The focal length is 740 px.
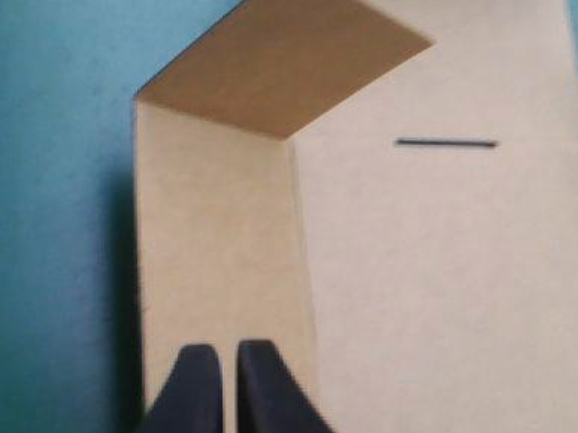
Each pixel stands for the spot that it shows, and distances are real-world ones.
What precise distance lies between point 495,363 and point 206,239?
0.549 feet

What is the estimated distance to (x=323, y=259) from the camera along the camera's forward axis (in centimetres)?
37.0

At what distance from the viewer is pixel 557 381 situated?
0.398 meters

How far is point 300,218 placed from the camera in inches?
14.67

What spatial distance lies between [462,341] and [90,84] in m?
0.225

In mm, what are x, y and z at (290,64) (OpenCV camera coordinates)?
(1, -63, 308)

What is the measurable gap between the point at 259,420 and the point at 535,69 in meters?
0.403

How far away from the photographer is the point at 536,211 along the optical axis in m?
0.422

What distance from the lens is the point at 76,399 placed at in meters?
0.313

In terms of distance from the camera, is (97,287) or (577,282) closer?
(97,287)

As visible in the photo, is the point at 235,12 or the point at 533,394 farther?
the point at 533,394

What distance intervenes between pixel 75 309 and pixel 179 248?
5.8 cm

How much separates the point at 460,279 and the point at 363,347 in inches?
2.65

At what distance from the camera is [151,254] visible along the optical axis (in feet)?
0.969

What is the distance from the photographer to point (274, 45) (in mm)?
294

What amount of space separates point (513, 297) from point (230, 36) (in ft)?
0.706

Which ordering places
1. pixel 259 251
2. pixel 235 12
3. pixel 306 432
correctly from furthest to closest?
pixel 259 251
pixel 235 12
pixel 306 432

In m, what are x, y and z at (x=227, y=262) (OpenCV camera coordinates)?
(-0.027, 0.020, 0.328)

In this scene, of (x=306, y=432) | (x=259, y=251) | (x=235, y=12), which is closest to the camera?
(x=306, y=432)

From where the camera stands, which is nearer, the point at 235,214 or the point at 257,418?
the point at 257,418

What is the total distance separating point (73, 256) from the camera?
0.327 meters

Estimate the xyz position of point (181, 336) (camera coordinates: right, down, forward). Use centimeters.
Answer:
(-4.4, 4.9, 29.7)

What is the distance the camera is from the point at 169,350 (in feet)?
0.955
